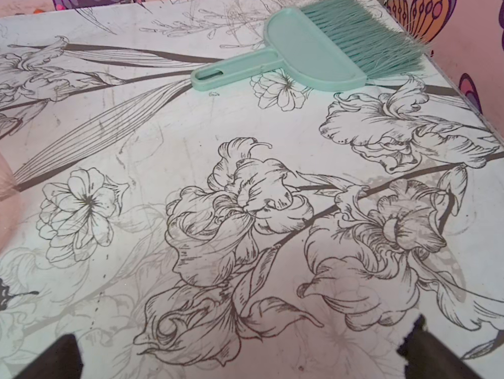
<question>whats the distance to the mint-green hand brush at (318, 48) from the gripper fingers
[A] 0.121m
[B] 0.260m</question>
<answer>B</answer>
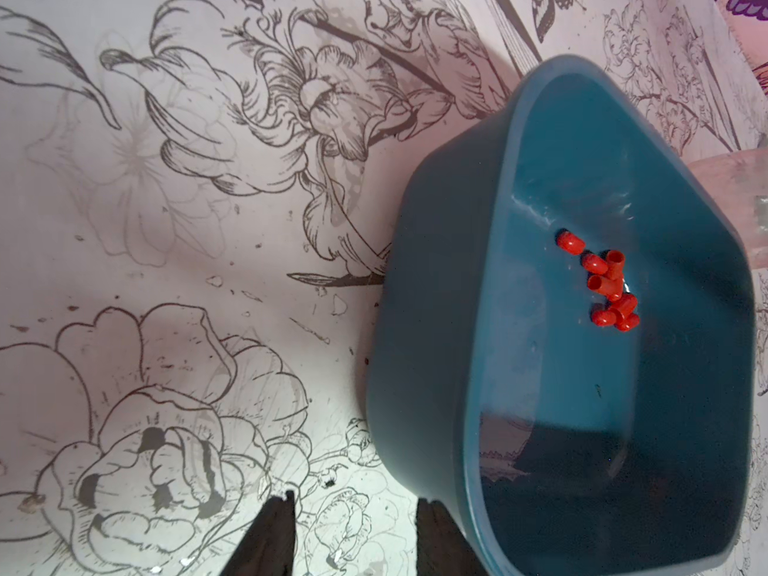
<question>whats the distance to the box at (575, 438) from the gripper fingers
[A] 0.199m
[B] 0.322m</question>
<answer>A</answer>
